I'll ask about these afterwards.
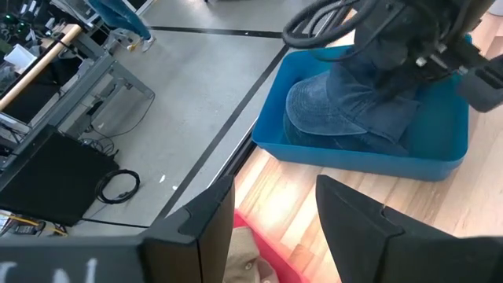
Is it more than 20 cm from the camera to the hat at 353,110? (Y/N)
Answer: Y.
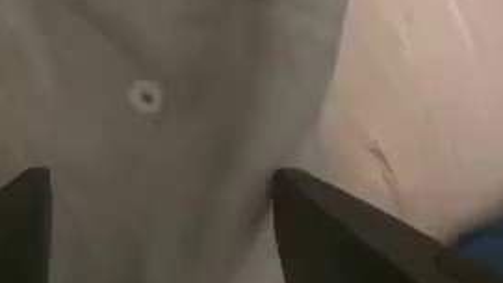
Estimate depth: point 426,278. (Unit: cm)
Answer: 7.4
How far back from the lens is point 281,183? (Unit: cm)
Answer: 10.7
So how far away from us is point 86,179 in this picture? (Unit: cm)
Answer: 14.8
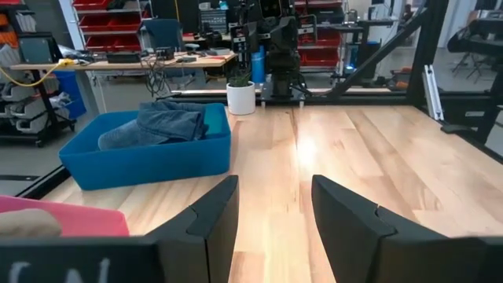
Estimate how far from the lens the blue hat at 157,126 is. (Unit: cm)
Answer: 41.4
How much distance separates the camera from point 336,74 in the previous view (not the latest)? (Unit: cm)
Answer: 16.6
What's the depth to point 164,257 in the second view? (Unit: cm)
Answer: 14.8
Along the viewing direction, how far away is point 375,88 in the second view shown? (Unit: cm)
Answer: 16.8
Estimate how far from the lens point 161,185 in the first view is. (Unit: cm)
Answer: 180.9
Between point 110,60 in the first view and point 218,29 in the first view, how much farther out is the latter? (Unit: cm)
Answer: 60.2
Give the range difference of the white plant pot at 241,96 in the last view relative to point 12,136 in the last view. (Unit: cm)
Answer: -185.1
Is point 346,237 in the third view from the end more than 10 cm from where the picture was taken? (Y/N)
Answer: N.
